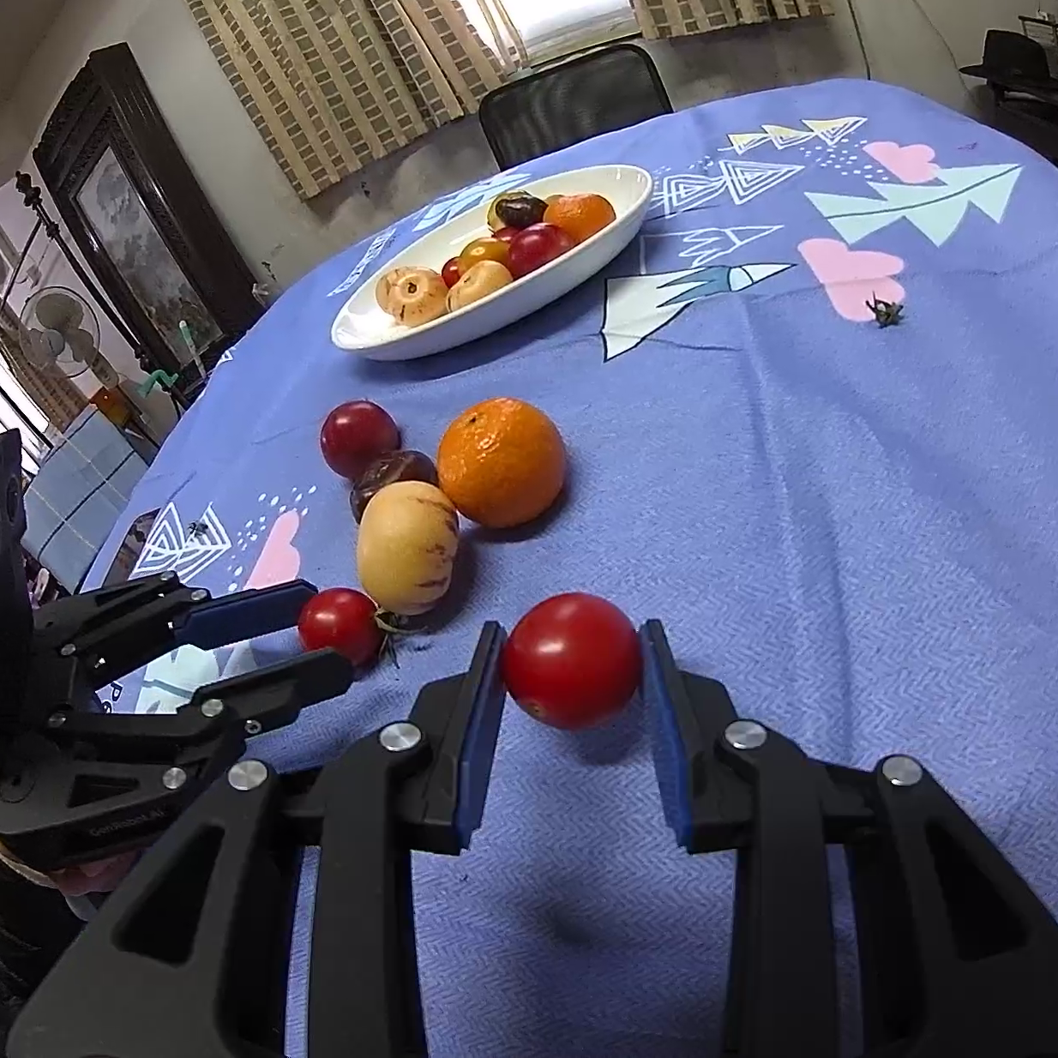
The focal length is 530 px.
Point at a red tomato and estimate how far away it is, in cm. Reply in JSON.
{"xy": [571, 660], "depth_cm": 10.5}
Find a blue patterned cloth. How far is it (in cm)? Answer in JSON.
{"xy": [968, 544], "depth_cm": 11.7}
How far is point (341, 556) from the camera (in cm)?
22.6
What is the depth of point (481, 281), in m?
0.278
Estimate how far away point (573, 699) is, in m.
0.105
